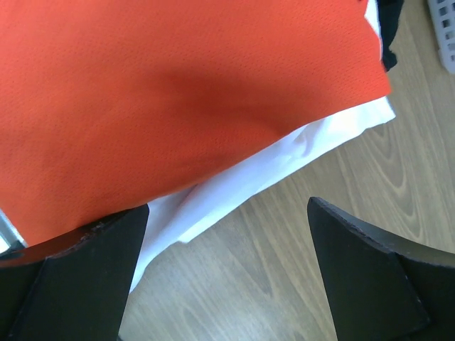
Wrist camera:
**Question:** Distance from the jaw tips to the orange shirt located at (178, 93) along the approach axis? [centimetres]
**Answer:** 1.5 centimeters

**Question:** you're the gripper. is the white shirt located at (284, 157) less than 2 centimeters from your fingertips?
**Answer:** No

**Question:** How far do the fingertips need to slide left or right to match up with the orange shirt located at (178, 93)? [centimetres]
**Answer:** Left by 1.8 centimeters

